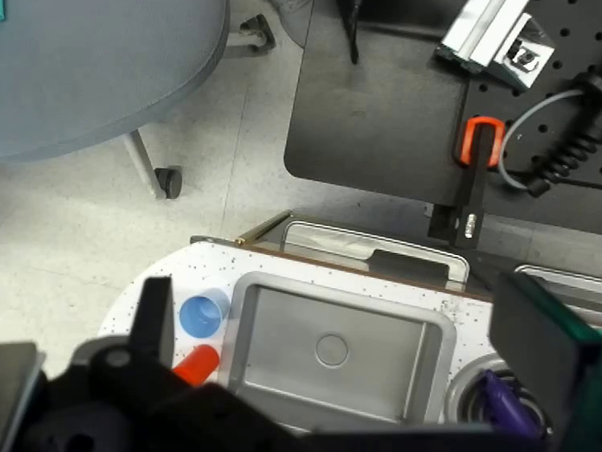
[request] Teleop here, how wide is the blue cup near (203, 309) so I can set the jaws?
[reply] 1.8in
